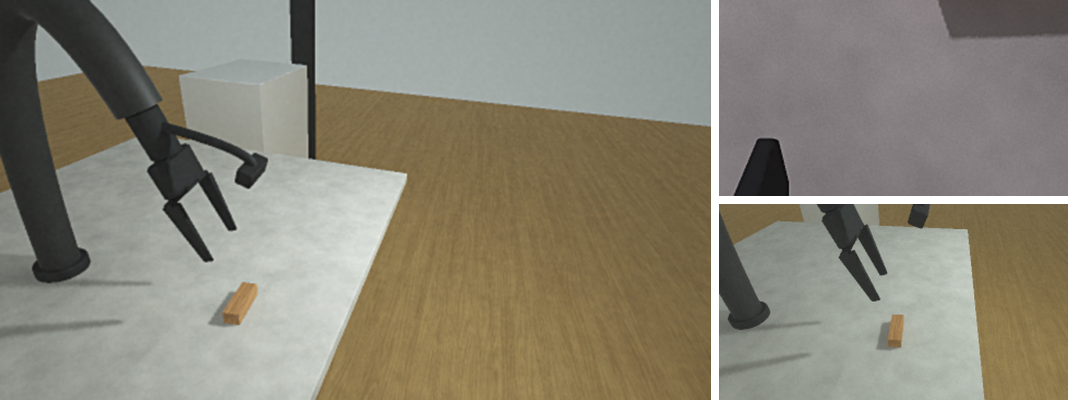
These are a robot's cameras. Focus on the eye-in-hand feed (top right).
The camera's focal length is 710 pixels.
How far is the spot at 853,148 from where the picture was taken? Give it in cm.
28.9 cm

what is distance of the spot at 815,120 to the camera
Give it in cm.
28.8 cm

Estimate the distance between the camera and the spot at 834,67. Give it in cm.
27.8 cm

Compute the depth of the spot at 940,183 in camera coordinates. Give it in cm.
28.8 cm

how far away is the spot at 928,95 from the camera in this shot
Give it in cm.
27.5 cm

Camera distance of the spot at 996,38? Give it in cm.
26.1 cm

